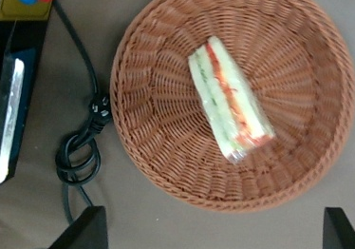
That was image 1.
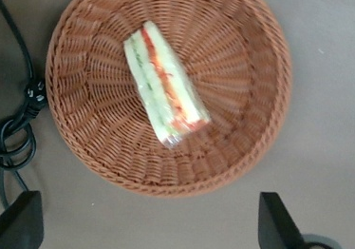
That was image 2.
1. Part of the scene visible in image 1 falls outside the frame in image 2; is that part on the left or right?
left
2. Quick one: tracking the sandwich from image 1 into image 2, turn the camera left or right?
left
